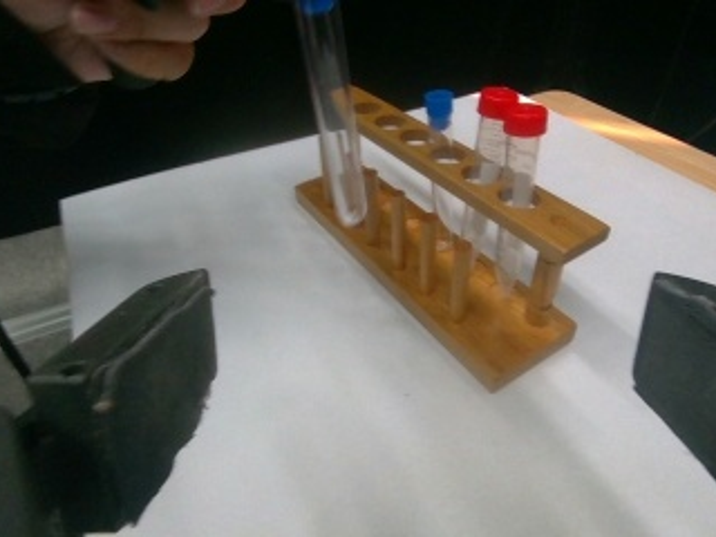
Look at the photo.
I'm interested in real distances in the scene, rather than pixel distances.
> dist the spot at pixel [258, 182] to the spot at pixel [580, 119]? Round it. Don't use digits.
fifteen inches
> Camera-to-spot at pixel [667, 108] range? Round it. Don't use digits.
fifty-three inches
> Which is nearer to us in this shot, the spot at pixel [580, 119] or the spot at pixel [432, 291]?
the spot at pixel [432, 291]
